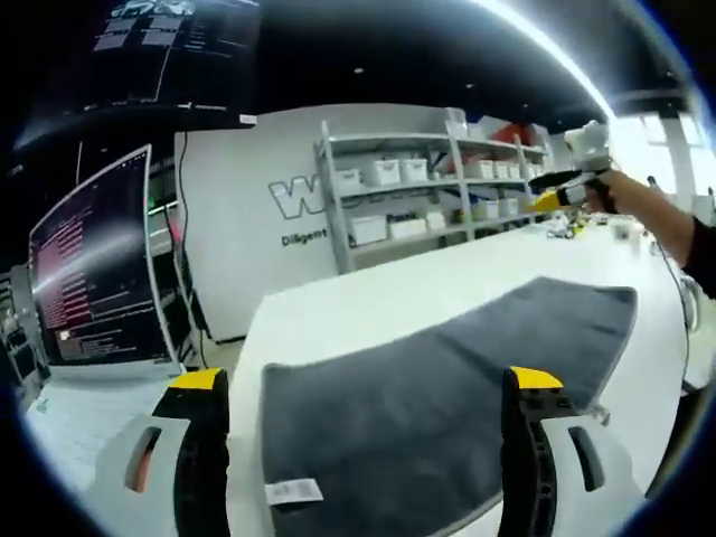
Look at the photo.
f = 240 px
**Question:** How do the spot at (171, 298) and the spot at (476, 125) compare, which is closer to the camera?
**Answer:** Comparing how far the spot at (171, 298) and the spot at (476, 125) are from the camera, the nearer is the spot at (171, 298).

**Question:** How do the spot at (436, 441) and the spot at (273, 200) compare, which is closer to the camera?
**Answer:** Comparing how far the spot at (436, 441) and the spot at (273, 200) are from the camera, the nearer is the spot at (436, 441).

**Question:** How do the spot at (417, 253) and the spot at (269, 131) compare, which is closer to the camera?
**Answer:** Comparing how far the spot at (417, 253) and the spot at (269, 131) are from the camera, the nearer is the spot at (269, 131).

